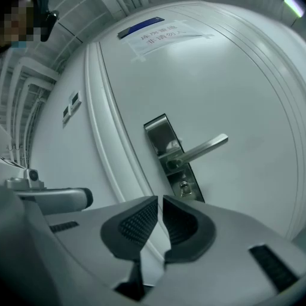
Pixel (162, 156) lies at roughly 9 in from the camera.
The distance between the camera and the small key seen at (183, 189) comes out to 9 in.
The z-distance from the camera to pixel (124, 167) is 10 in.
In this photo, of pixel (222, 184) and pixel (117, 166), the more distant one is pixel (117, 166).
